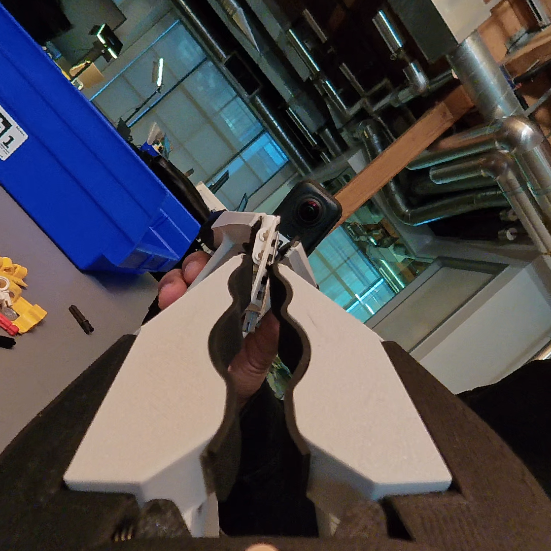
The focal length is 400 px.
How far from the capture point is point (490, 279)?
3.358 meters

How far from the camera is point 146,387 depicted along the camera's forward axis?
3.12 inches

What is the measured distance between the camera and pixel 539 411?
0.302 metres

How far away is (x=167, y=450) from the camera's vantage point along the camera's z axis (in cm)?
6.7

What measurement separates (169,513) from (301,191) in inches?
11.06

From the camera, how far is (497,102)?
258.5cm

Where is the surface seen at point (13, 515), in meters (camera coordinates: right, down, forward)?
(-0.039, 0.036, 0.057)

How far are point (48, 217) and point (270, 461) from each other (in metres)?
0.277

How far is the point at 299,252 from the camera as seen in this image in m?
0.176

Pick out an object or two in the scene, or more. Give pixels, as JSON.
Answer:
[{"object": "slim white beam", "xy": [263, 261]}]

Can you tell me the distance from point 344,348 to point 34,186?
0.339 meters

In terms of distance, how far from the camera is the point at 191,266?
0.240 m

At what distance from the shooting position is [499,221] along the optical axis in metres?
3.497

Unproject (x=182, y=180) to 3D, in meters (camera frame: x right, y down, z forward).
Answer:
(-0.377, -0.373, 1.622)
